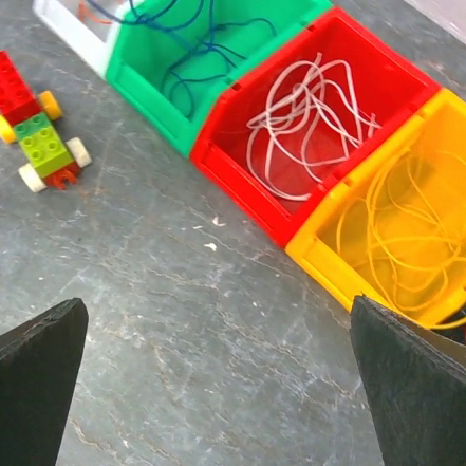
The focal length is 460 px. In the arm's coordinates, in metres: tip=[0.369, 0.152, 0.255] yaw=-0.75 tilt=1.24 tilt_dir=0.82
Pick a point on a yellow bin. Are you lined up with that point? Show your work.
Yellow bin: pixel (411, 231)
Going straight down, the gripper lands at: (219, 376)
Gap right in the picture ~ 0.174 m
Gap up in the picture ~ 0.125 m
Picture right, in the arm's axes = (cos(yaw), sin(yaw)) = (cos(-0.75), sin(-0.75)) = (0.732, -0.682)
Picture up, in the arm's axes = (-sin(yaw), cos(yaw)) = (0.682, 0.732)
Move = gap right * picture right + gap up * picture up = 0.174 * (0.732, -0.682) + 0.125 * (0.682, 0.732) = (0.213, -0.027) m
Goal = tip + move = (0.369, 0.152) + (0.213, -0.027) = (0.582, 0.125) m
Distance to move = sqrt(0.213**2 + (-0.027)**2) = 0.215 m
Lined up (within 0.02 m)? 0.215 >= 0.02, so no
